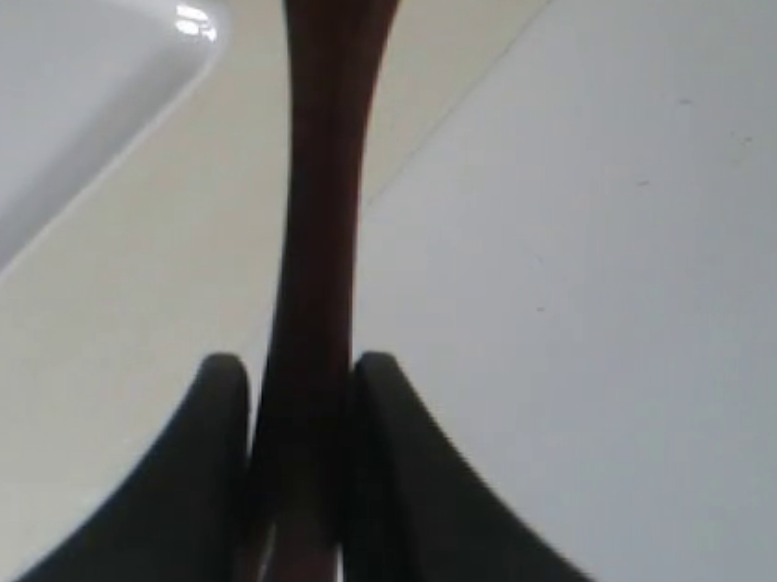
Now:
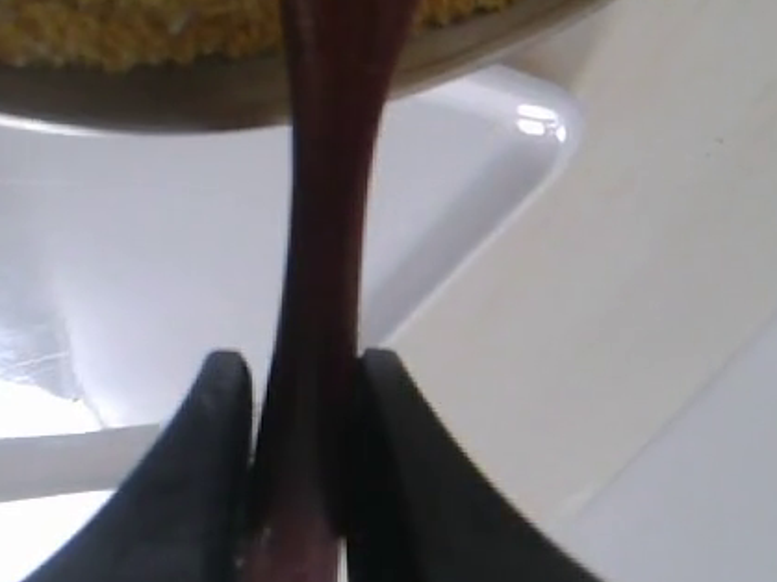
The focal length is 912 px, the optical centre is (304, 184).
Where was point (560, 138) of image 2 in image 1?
[212, 37]
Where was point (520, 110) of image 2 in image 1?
[177, 10]
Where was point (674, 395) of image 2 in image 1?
hidden
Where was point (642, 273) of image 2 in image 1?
[273, 169]
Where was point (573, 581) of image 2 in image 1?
on the gripper
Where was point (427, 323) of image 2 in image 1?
[80, 214]
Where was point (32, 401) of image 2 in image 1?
out of view
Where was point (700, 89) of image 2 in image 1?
hidden
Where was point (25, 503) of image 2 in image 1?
out of view
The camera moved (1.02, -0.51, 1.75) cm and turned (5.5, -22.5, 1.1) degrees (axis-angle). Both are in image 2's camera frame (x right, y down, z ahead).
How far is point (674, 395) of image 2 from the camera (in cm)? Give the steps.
In image 1: hidden, so can't triangulate
Estimated depth: about 56.9 cm
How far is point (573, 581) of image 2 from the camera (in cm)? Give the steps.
In image 1: it moves with the camera, so can't triangulate
Estimated depth: about 7.3 cm
